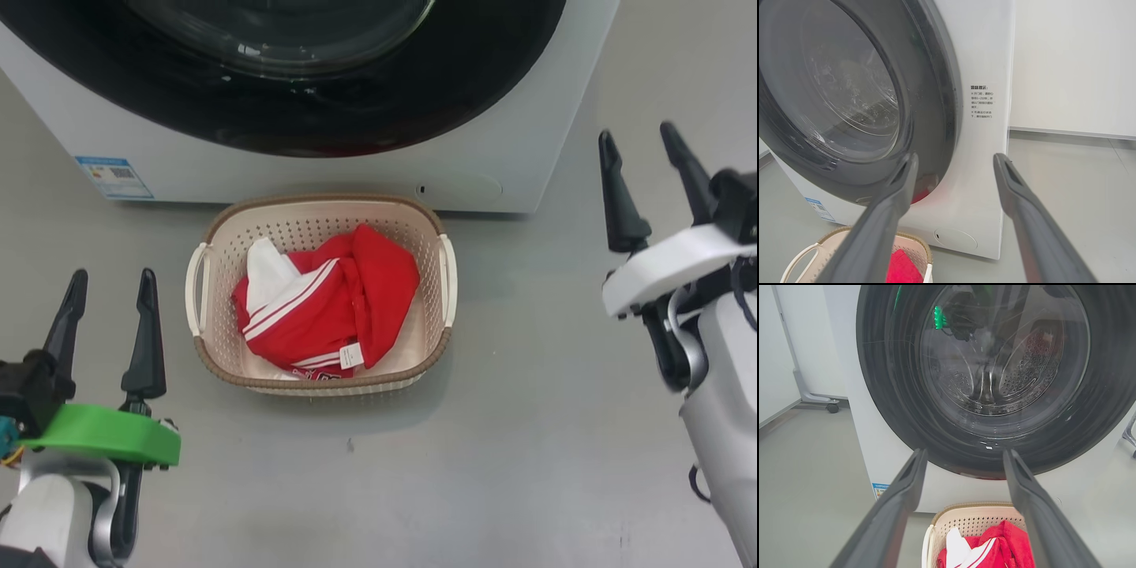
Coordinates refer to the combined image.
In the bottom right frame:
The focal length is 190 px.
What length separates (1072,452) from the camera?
331mm

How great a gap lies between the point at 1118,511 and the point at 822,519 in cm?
89.9

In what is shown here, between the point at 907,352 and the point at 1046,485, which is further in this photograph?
the point at 1046,485

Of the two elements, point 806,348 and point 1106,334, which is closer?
point 1106,334

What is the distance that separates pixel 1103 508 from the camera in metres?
0.579

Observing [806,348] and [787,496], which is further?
[806,348]

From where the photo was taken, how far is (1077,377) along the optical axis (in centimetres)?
31.5

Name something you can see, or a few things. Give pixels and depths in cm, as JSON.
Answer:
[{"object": "drum", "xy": [1031, 363], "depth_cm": 33.6}]

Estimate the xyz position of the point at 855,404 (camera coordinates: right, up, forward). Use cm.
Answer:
(-17.2, 4.0, 38.0)

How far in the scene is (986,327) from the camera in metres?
0.309

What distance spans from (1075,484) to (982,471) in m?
0.247

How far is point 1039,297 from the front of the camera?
0.268 metres

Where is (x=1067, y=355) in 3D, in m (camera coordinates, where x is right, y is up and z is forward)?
(0.205, 0.122, 0.305)

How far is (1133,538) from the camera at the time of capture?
19.40 inches

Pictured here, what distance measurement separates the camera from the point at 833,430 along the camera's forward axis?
873 millimetres

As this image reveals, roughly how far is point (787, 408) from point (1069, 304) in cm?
110.2

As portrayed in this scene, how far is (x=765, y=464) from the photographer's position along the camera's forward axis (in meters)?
0.703

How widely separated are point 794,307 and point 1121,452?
1.543 meters
